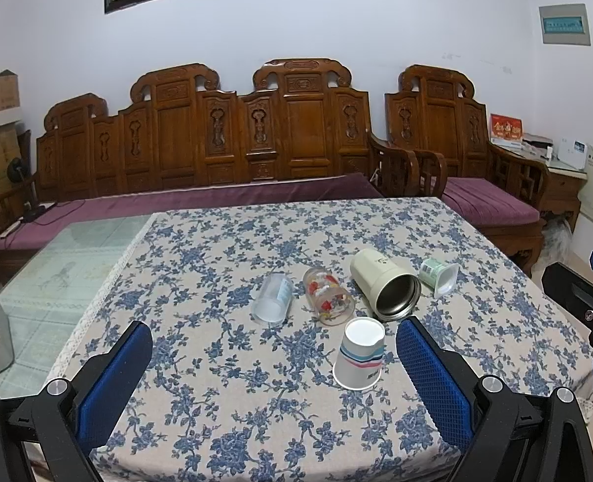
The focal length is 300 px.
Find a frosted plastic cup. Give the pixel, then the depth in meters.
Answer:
(272,298), 0.480 meters

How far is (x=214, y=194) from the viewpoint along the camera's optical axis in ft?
4.64

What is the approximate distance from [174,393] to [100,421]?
1.194 ft

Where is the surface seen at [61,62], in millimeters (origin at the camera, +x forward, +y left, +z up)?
(1242, 1475, 1145)

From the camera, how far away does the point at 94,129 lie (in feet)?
4.69

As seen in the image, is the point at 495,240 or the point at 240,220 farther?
the point at 495,240

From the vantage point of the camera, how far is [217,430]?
322mm

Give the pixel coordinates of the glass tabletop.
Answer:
(69,276)

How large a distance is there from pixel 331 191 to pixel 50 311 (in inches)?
47.13

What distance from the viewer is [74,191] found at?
1508 mm

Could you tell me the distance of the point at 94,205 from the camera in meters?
1.38

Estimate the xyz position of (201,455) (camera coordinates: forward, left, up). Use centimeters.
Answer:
(28.7, 10.9, -26.0)

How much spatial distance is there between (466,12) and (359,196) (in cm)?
149.7

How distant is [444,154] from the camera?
1598 mm

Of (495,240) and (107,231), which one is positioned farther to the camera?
(495,240)

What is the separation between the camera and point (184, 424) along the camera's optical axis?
1.064 feet

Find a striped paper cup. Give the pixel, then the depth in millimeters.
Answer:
(360, 360), 357 millimeters

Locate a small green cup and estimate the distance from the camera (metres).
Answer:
[439,276], 0.526 metres

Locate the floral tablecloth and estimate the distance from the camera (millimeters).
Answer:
(227, 394), 373 millimeters

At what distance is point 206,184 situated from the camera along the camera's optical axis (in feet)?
5.14

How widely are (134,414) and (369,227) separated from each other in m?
0.70

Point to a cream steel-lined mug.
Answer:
(385, 291)

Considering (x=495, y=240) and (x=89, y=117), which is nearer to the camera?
(x=495, y=240)
